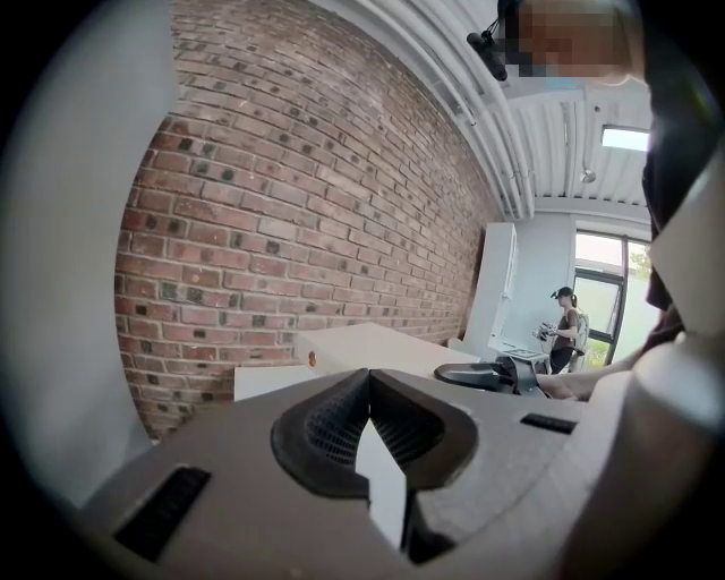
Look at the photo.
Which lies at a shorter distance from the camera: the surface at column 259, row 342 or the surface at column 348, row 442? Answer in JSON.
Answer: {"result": "surface at column 348, row 442"}
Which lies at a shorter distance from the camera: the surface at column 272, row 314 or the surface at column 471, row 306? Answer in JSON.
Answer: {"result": "surface at column 272, row 314"}
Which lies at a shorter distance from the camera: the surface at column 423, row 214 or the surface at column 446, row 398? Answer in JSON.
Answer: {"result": "surface at column 446, row 398"}
